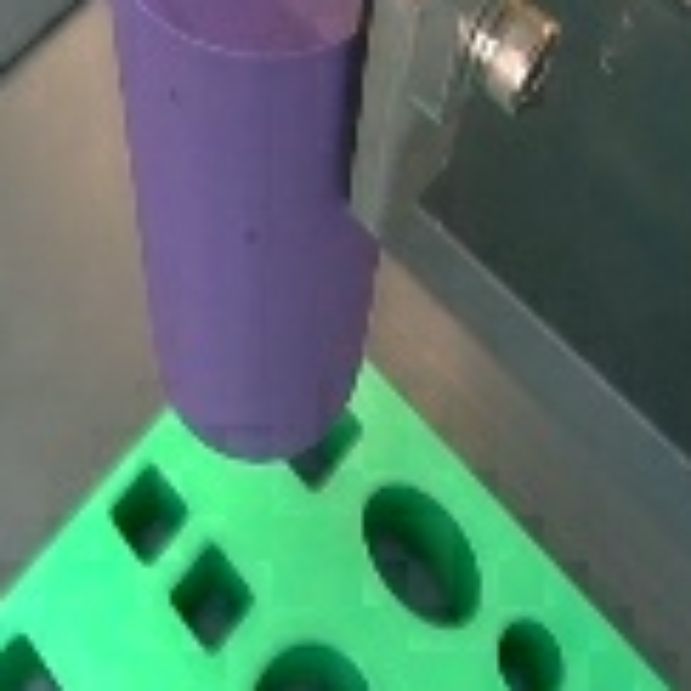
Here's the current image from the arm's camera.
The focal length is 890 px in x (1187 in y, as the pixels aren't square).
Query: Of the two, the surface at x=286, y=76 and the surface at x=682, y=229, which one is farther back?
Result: surface at x=682, y=229
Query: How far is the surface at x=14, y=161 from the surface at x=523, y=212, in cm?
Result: 29.4
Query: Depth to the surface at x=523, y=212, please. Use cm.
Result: 47.6
